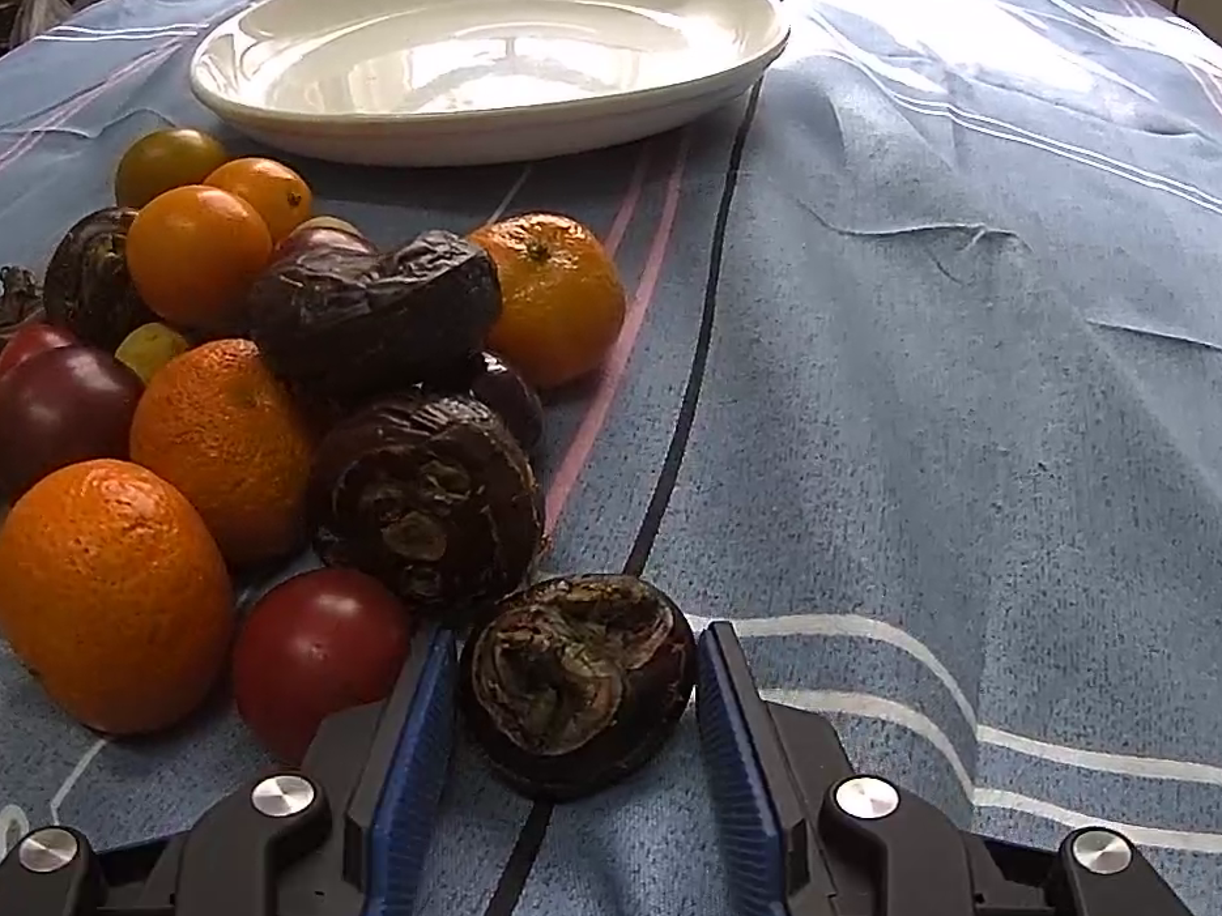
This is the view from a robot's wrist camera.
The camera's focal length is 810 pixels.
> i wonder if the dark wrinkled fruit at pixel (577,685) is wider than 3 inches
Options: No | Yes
No
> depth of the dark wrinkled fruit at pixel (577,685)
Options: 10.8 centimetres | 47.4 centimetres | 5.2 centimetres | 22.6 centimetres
10.8 centimetres
